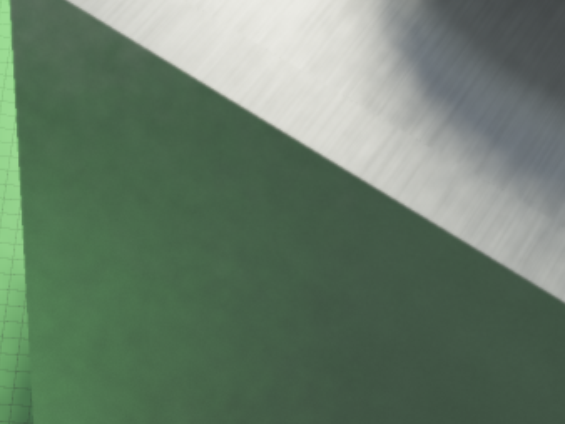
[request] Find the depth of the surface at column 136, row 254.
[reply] 325 millimeters
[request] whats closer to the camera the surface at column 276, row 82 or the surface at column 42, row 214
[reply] the surface at column 276, row 82
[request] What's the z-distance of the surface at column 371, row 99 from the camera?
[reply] 256 millimeters
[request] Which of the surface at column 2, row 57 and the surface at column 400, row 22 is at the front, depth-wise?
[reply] the surface at column 400, row 22
